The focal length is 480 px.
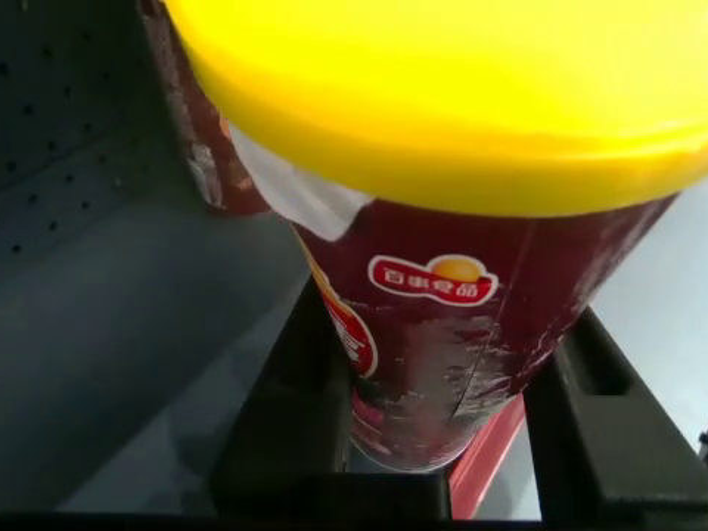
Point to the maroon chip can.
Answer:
(466, 295)

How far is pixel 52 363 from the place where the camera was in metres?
0.266

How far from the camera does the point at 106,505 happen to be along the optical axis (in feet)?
0.739

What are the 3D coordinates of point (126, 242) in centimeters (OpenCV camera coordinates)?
(-14.6, -1.5, 32.2)

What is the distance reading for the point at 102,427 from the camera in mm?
247

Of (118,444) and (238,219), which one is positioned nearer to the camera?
(118,444)

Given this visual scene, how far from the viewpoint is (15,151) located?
25.6cm

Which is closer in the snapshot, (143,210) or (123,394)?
(123,394)

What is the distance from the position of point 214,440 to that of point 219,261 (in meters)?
0.120

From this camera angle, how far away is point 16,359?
0.266 meters

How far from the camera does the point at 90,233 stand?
31.1 cm

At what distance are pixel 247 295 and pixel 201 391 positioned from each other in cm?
6.7

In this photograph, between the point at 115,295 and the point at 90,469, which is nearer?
the point at 90,469

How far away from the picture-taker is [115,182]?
0.310m

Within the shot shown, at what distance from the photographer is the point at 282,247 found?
0.337m

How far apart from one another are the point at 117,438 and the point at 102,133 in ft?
0.555

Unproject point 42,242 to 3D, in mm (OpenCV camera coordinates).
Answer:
(-178, -13, 290)

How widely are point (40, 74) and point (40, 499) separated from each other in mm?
201
